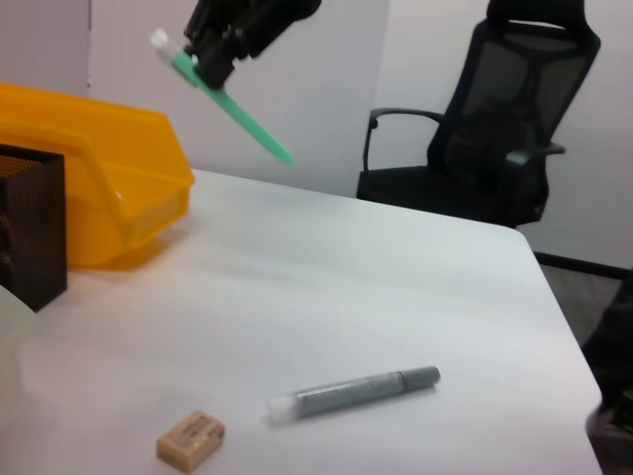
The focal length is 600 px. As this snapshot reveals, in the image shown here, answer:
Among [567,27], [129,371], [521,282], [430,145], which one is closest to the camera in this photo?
[129,371]

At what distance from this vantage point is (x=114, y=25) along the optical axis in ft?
2.701

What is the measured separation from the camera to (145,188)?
60.2 centimetres

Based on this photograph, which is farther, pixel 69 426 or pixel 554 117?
pixel 554 117

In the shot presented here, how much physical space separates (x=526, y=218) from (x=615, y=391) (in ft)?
2.287

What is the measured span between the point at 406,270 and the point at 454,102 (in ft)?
6.071

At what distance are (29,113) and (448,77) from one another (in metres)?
2.168

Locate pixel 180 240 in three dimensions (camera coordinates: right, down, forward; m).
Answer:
(-0.130, 0.001, 0.607)

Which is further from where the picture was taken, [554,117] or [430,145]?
[430,145]

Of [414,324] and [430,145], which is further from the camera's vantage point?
[430,145]

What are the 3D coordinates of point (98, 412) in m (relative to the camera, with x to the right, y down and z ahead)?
(-0.122, 0.100, 0.351)

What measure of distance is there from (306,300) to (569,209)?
8.224 ft

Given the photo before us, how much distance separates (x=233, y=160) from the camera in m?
0.884

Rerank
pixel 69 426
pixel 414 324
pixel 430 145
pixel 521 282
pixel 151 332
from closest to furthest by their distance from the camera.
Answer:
pixel 69 426
pixel 151 332
pixel 414 324
pixel 521 282
pixel 430 145

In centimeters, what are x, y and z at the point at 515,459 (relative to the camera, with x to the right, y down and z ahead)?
(12.3, 13.1, 36.2)

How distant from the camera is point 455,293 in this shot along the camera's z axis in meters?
0.581

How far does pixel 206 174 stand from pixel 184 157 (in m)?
0.247

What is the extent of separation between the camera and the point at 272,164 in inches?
34.74

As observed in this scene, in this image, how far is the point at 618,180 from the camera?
104.54 inches

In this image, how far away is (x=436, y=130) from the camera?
2349 millimetres

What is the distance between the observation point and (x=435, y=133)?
7.714ft

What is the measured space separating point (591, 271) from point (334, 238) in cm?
252.0

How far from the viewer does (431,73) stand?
8.272 ft
